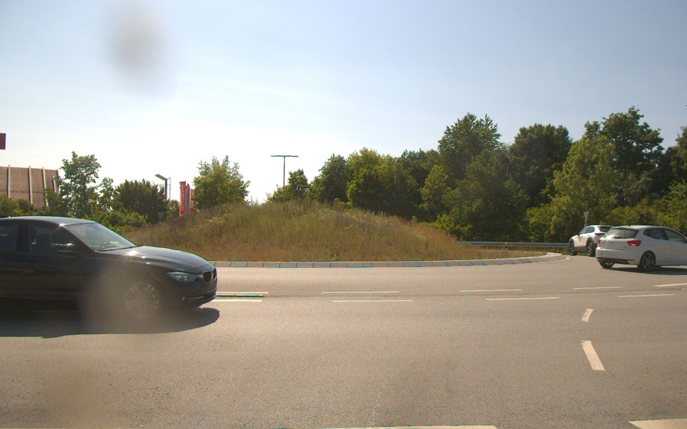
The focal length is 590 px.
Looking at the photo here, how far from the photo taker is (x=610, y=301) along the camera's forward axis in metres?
10.9

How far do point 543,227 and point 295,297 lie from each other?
40766 millimetres

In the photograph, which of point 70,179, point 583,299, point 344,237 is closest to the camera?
point 583,299

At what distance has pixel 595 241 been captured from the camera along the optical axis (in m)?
19.4

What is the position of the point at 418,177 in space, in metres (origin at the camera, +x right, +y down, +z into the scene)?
(9.29, -4.39, 73.06)

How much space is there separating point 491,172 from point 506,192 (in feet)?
7.87

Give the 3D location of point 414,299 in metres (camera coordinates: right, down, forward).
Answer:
(1.32, 1.49, 10.94)

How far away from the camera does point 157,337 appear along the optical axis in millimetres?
7335

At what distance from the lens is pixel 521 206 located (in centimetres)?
5531

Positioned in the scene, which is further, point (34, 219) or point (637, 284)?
point (34, 219)

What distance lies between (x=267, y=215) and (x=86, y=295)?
75.3 ft

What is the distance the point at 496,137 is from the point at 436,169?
44.0 feet

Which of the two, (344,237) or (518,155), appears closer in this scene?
(344,237)

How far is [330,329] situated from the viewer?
7.85 metres

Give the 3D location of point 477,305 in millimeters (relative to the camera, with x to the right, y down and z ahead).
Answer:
(2303, 1493, 10152)

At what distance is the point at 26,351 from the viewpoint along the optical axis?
6.56 metres

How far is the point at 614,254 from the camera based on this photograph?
18.6 m

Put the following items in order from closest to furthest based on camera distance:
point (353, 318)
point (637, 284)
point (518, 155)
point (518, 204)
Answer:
point (353, 318), point (637, 284), point (518, 204), point (518, 155)

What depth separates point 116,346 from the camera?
695 centimetres

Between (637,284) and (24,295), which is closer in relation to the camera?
(24,295)

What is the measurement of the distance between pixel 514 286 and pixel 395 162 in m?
59.5

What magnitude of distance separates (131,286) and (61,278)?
1025 mm

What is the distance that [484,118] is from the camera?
7425 cm
